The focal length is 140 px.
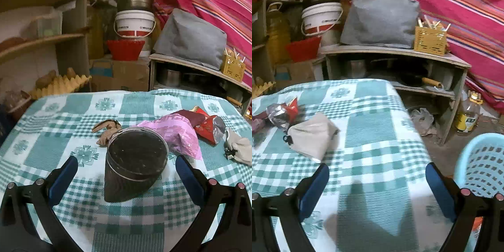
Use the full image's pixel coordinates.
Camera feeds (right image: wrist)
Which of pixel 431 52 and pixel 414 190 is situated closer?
pixel 414 190

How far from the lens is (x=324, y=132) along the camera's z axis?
0.190 metres

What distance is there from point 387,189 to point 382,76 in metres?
0.776

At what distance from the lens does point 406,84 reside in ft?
2.344

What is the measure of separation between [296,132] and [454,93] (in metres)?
0.747

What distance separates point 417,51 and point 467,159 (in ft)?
1.970

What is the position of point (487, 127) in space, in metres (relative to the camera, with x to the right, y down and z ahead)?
(1.063, 0.013, 1.017)

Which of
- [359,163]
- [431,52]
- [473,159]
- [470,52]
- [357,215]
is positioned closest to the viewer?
[357,215]

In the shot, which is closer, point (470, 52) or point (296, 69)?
point (296, 69)

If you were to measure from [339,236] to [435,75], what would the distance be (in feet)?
2.736

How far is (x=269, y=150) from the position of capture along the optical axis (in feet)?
0.613

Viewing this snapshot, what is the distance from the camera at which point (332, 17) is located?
2.156ft

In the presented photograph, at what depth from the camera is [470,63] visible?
77.5cm

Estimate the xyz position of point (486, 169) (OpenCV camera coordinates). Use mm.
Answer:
(246, 98, 225)

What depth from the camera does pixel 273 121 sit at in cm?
19.7

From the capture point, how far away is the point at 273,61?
0.592 m

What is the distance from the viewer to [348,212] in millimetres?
125
